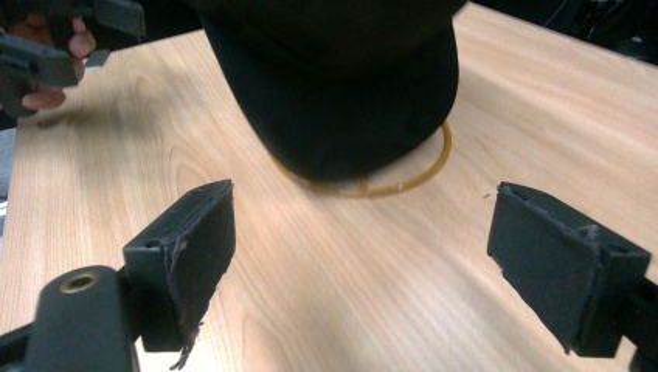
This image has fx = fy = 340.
**For the spot at pixel <401, 101> and the spot at pixel <564, 341>, whose distance to the camera is larger?**
spot at pixel <401, 101>

**Report the depth value at the cap @ <334, 93>. In inches, please. Digits only.**
8.2

**Which one's further back, the spot at pixel <405, 103> or the spot at pixel <173, 324>?**
spot at pixel <405, 103>

**Camera-wise, the spot at pixel <95, 110> or the spot at pixel <514, 231>, which is closer?**
spot at pixel <514, 231>

